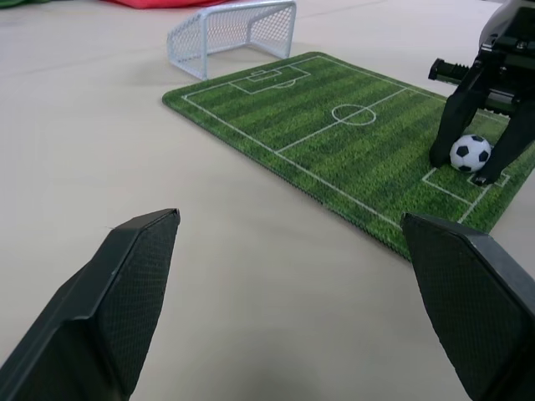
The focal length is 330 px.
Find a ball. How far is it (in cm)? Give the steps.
Location: (470, 152)
Edges: (463, 170), (477, 136)
Apparent span = √((477 - 463)² + (170 - 136)²) = 37 px
Actual span ≈ 2.1 cm
Depth = focal length · actual span / apparent span = 330 · 2.1 / 37 = 18.7 cm
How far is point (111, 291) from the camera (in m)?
0.060
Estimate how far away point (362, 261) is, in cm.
14.1
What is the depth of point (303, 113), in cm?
24.8
